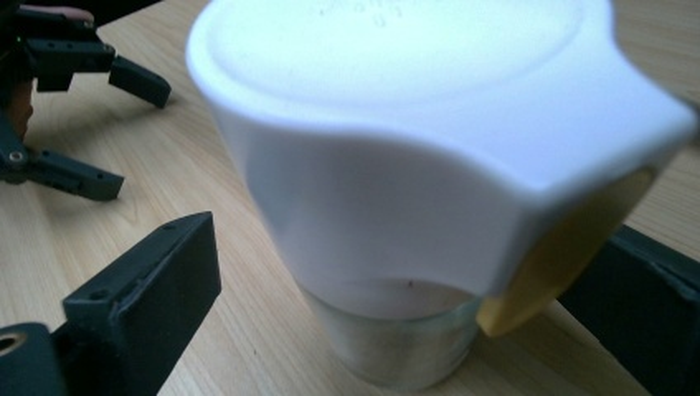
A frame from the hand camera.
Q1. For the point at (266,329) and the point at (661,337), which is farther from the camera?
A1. That's the point at (266,329).

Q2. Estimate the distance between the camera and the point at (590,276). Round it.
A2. That's 7 centimetres.

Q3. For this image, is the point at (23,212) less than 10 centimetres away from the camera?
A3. no

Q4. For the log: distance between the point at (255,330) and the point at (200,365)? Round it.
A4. Somewhere around 2 centimetres.

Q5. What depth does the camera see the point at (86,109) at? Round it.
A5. Around 26 centimetres.

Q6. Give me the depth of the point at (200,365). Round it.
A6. It's roughly 13 centimetres from the lens.

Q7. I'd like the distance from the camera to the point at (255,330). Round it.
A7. It's about 14 centimetres away.

